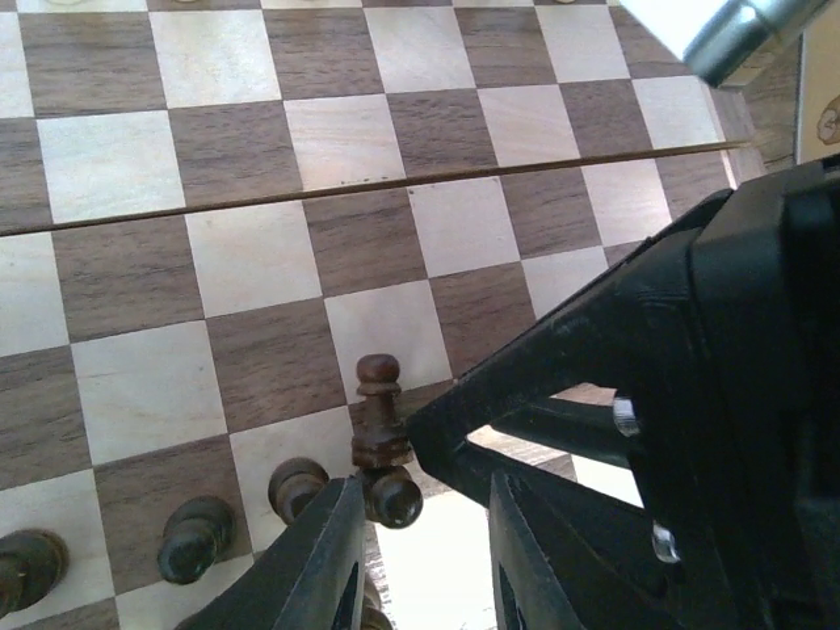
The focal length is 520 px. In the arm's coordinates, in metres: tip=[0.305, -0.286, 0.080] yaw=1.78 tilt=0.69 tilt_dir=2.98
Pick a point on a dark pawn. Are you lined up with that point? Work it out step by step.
Dark pawn: at (200, 530)
Where the gripper would land if lowered vertically: (405, 494)
Gap right in the picture ≈ -0.041 m
Gap up in the picture ≈ -0.006 m
Picture right, in the arm's axes = (cos(yaw), sin(yaw)) = (cos(1.78), sin(1.78)) = (-0.208, 0.978)
Picture up, in the arm's axes = (-sin(yaw), cos(yaw)) = (-0.978, -0.208)
Move = gap right · picture right + gap up · picture up = -0.041 · (-0.208, 0.978) + (-0.006) · (-0.978, -0.208) = (0.014, -0.039) m
Target = tip + move = (0.305, -0.286) + (0.014, -0.039) = (0.319, -0.325) m
Length of the move = √(0.014² + (-0.039)²) = 0.041 m
Lined up (within 0.02 m)? 0.041 ≥ 0.02, so no
